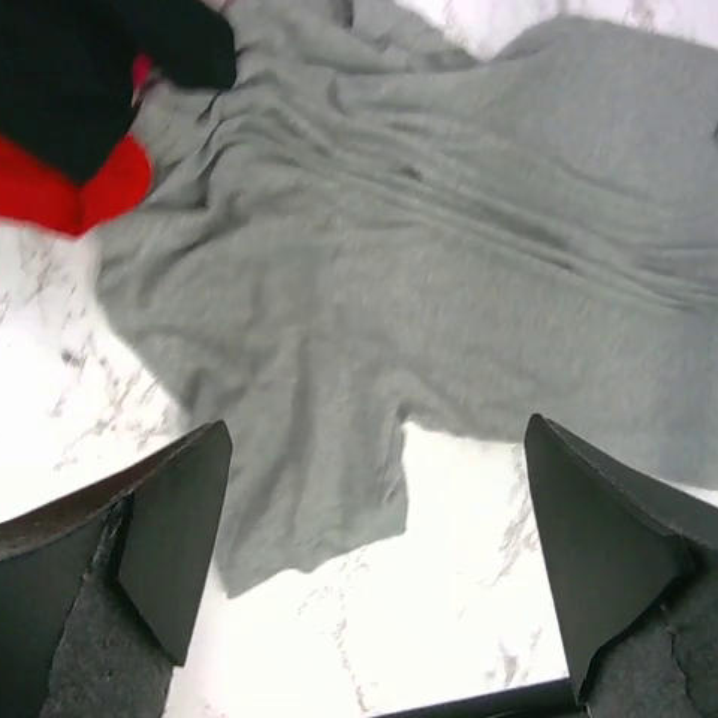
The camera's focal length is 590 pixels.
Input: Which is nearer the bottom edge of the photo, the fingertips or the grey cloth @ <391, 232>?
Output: the fingertips
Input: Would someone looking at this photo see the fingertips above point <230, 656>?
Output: yes
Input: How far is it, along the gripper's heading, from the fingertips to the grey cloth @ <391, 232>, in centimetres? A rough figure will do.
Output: 29
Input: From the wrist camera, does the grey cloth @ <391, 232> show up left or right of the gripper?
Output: right
